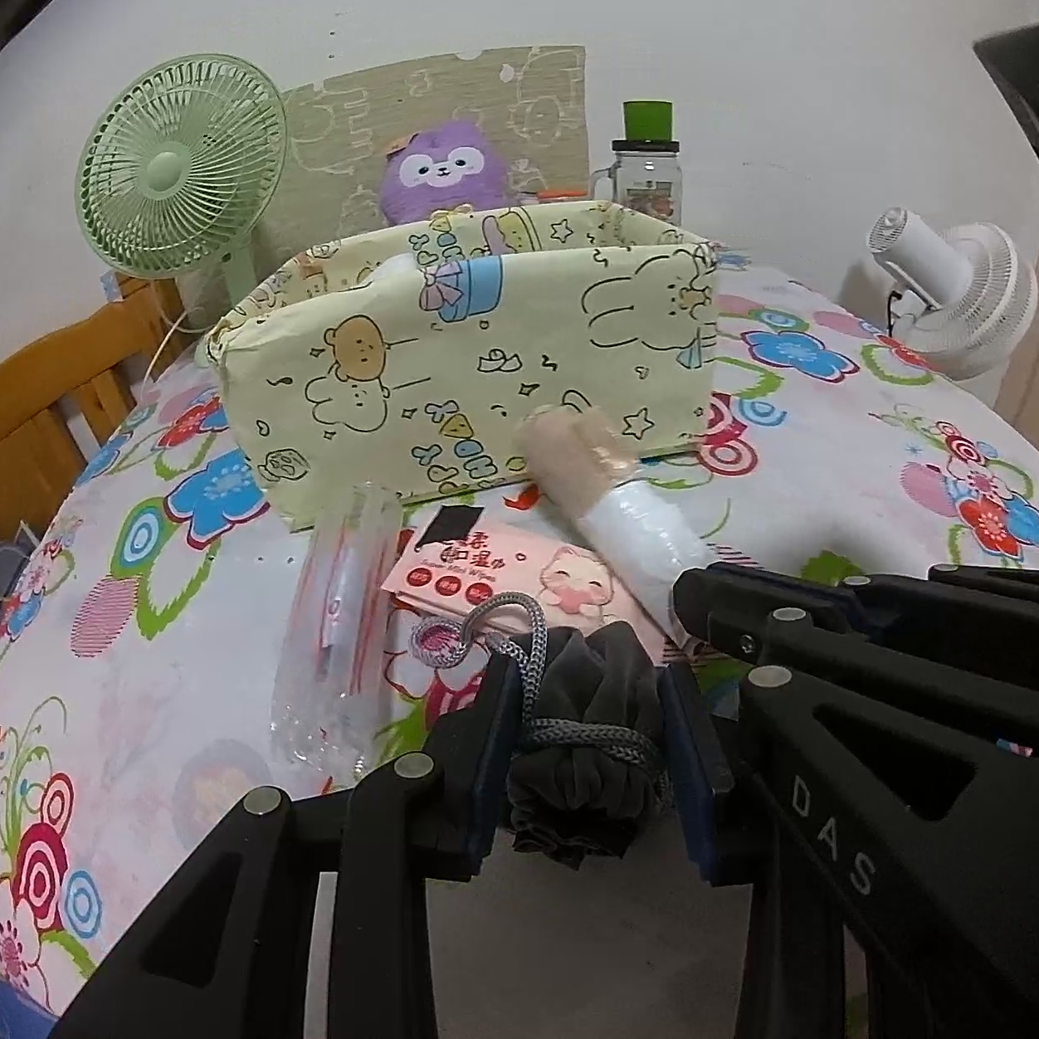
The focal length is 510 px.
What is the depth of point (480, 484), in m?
0.210
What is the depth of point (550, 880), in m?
0.109
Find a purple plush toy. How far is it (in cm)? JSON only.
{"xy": [448, 168], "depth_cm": 41.3}
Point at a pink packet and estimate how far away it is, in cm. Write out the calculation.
Location: (444, 576)
Edges: (405, 550), (635, 601)
Size in pixels = √((635 - 405)² + (601 - 550)²) = 236 px
Real size ≈ 7.9 cm
Depth = focal length · real size / size in pixels = 510 · 7.9 / 236 = 17.1 cm
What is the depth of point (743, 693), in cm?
7.5
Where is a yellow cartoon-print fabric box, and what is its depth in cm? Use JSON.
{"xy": [393, 358], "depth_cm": 15.9}
